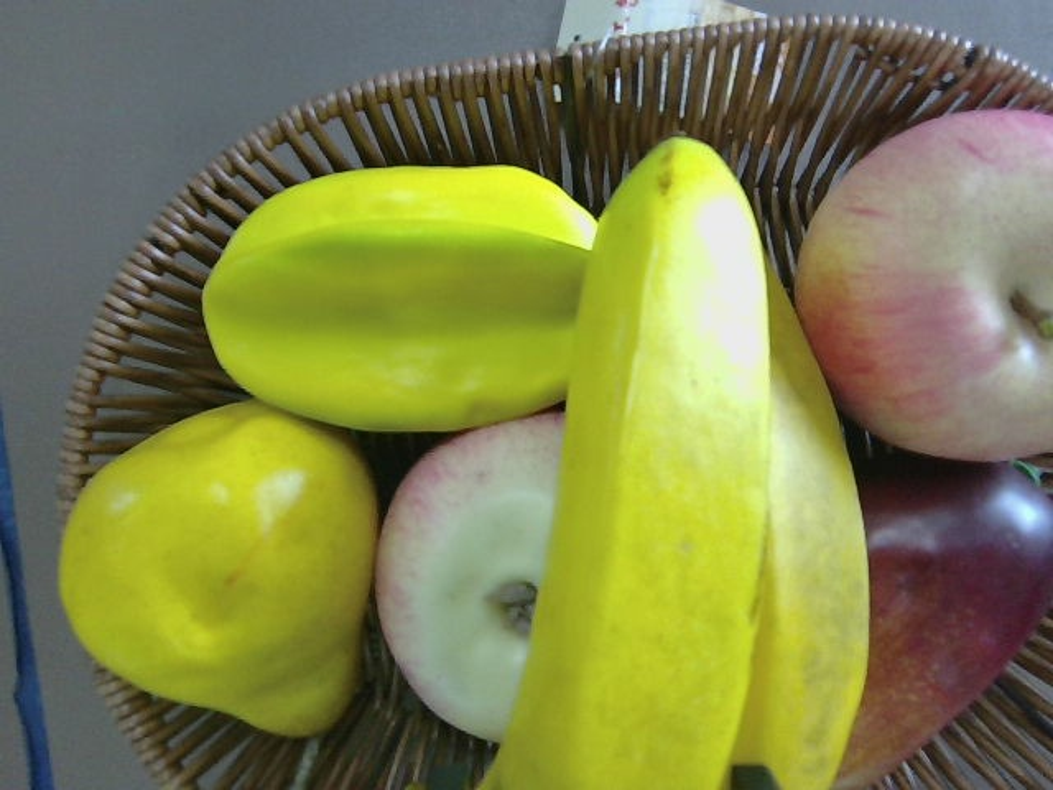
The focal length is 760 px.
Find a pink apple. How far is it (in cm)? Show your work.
Pixel: (927, 262)
Opposite edges: (923, 124), (923, 451)
Apparent size = 451 - 124 = 327 px
Actual size ~ 7.5 cm
Distance = focal length * actual size / apparent size = 760 * 7.5 / 327 = 17.4 cm
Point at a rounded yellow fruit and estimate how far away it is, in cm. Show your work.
Pixel: (221, 542)
Opposite edges: (75, 505), (366, 599)
Apparent size = sqrt((366 - 75)**2 + (599 - 505)**2) = 306 px
Actual size ~ 6.8 cm
Distance = focal length * actual size / apparent size = 760 * 6.8 / 306 = 16.9 cm
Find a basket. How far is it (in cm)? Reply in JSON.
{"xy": [795, 94], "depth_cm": 20.8}
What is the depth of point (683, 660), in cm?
12.8
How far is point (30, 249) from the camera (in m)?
0.241
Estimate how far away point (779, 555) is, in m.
0.142
